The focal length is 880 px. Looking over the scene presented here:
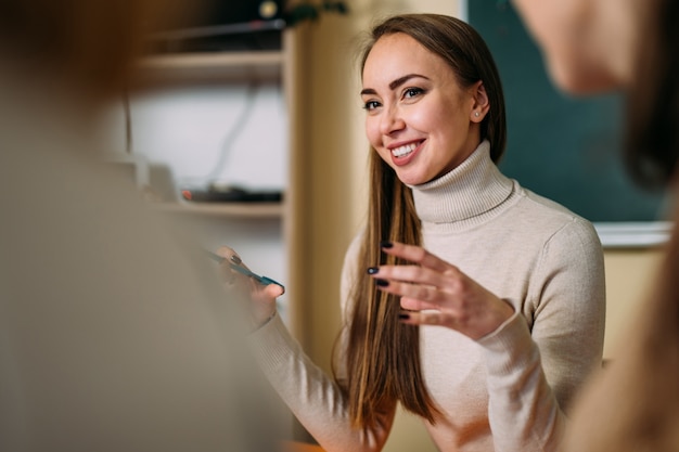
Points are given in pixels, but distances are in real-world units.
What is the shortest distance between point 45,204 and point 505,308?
305 mm

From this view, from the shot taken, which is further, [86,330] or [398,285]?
[398,285]

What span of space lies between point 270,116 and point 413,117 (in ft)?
4.11

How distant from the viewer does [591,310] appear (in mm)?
696

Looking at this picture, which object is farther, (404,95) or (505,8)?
(505,8)

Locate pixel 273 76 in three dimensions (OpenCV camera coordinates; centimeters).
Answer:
(-14, -33, 194)

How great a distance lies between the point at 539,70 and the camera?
1.68 meters

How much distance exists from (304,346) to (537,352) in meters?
1.26

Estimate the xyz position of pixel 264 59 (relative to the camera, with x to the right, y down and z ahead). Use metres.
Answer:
(-0.15, -0.33, 1.74)

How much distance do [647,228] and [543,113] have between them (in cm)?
29

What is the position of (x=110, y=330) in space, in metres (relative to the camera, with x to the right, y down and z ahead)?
(-0.09, 0.04, 0.34)

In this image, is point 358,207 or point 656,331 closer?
point 656,331

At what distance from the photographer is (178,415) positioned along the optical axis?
35 cm

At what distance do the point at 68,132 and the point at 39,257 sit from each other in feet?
0.17

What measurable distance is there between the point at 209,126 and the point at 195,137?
41mm

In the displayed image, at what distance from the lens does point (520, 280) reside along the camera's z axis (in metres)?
0.73

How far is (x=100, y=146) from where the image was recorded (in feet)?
1.16

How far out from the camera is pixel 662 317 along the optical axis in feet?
1.09

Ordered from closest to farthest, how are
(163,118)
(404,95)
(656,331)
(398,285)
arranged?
1. (656,331)
2. (398,285)
3. (404,95)
4. (163,118)

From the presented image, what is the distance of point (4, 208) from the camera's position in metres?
0.34

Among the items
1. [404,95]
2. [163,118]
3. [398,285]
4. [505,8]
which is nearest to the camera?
[398,285]

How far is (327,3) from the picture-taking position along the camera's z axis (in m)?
1.77

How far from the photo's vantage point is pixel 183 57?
1.78m
